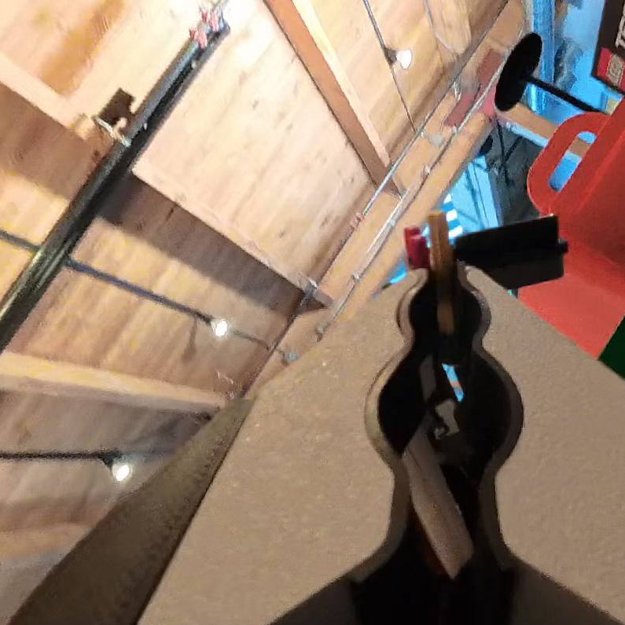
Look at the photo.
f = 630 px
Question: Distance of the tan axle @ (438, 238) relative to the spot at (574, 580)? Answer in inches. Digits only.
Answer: 3.2

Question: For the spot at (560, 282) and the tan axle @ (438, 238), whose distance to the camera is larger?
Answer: spot at (560, 282)

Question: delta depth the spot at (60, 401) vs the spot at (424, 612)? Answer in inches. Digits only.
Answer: 162.2

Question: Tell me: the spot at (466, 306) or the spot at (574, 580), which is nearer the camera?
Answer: spot at (574, 580)

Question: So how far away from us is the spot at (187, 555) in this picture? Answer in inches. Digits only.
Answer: 3.0

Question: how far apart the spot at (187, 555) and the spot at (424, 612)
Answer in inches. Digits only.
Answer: 5.8

